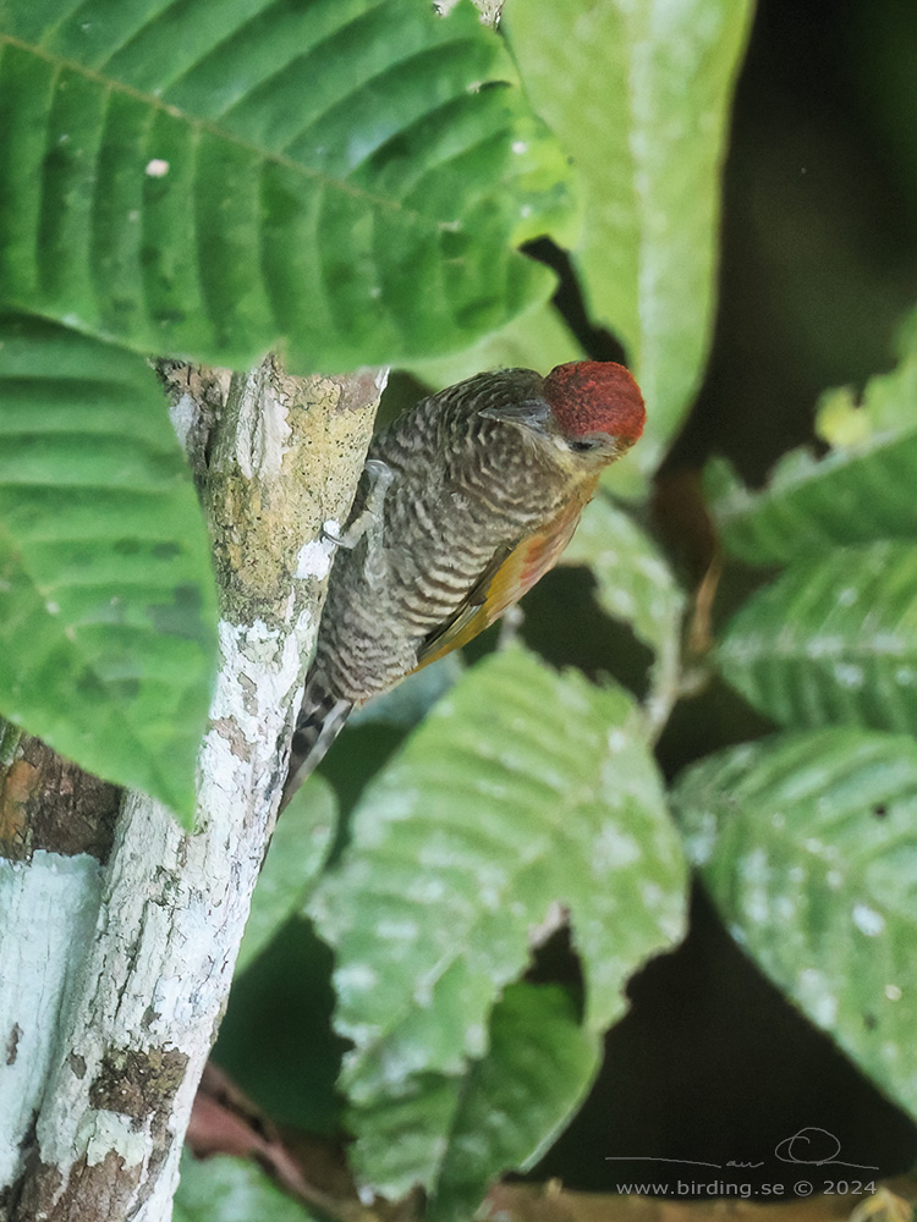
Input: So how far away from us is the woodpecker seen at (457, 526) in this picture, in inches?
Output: 16.2
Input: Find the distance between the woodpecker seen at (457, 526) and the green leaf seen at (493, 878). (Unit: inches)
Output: 4.0
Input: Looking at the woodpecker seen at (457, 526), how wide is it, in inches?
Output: 2.1
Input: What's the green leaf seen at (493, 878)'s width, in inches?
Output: 3.5
